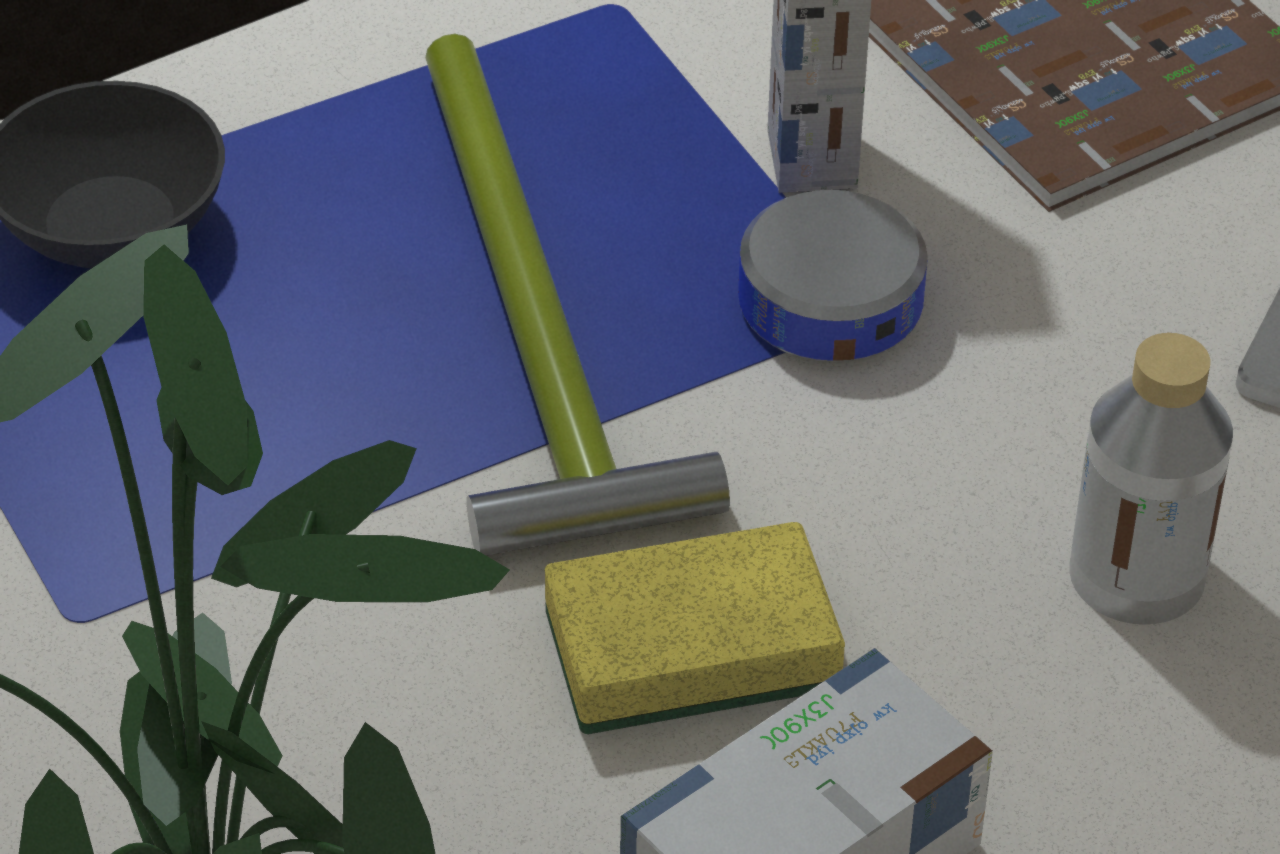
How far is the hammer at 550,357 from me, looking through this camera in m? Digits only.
1.57

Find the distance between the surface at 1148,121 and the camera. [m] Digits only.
1.71

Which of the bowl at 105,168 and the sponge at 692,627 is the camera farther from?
bowl

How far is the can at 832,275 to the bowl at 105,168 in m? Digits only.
0.35

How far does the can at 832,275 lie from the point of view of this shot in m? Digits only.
1.60

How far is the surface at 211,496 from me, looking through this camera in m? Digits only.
1.55

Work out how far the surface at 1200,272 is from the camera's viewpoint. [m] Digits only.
1.65

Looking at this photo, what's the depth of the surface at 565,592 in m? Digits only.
1.47

